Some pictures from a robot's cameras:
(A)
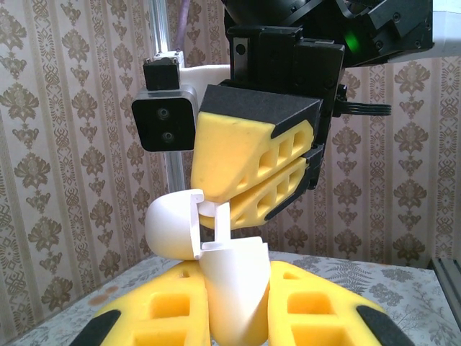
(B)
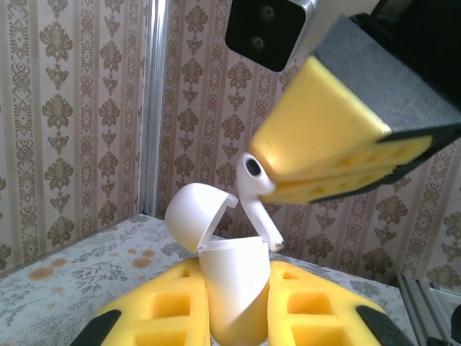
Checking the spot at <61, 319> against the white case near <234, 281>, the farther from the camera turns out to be the spot at <61, 319>.
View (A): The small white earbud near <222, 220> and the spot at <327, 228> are 724 millimeters apart.
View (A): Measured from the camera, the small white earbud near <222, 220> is 105 millimeters away.
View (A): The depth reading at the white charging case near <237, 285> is 71 millimeters.
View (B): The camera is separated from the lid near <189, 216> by 77 millimeters.
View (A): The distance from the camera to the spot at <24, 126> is 553 millimeters.
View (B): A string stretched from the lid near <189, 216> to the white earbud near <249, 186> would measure 26 millimeters.
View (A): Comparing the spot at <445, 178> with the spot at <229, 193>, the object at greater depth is the spot at <445, 178>.
